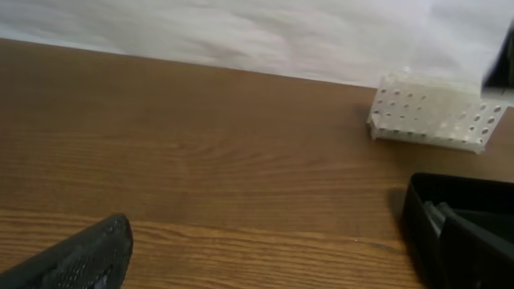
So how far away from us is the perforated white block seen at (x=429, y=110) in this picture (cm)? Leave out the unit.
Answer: 47.1
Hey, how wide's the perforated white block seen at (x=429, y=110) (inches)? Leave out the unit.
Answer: 4.0
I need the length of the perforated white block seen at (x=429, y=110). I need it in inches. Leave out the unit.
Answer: 7.6
